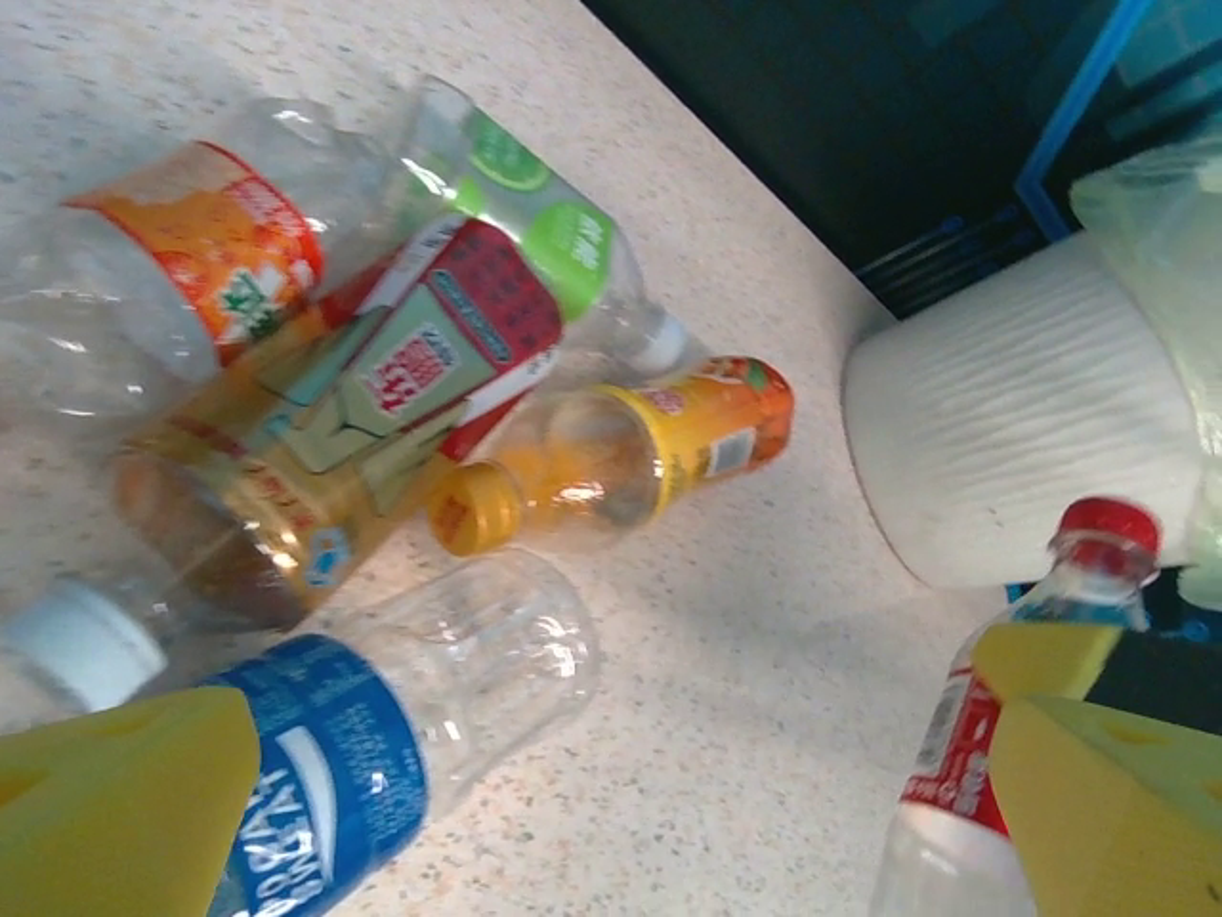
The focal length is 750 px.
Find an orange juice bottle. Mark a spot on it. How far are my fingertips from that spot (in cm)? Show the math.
Where the fingertips would meet: at (621, 730), depth: about 9.3 cm
Orange juice bottle: at (596, 459), depth: about 28.0 cm
Forward = object depth - fingertip depth = 28.0 - 9.3 = 18.7 cm
Right of the fingertips: about -0.7 cm
Down from the fingertips: about -3.4 cm
Total distance = sqrt(forward^2 + right^2 + down^2) = sqrt(18.7^2 + (-0.7)^2 + (-3.4)^2) = 19.0 cm
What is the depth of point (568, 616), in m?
0.229
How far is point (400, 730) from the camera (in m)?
0.180
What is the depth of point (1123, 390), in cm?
42.6
